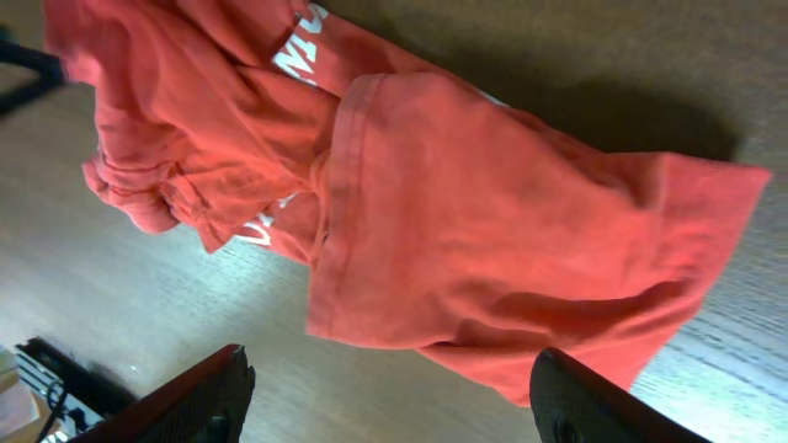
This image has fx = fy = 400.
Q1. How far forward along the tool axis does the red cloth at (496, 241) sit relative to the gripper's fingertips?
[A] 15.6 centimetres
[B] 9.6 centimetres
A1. [B] 9.6 centimetres

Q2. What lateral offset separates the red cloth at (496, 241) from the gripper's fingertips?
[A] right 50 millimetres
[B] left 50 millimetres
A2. [A] right 50 millimetres

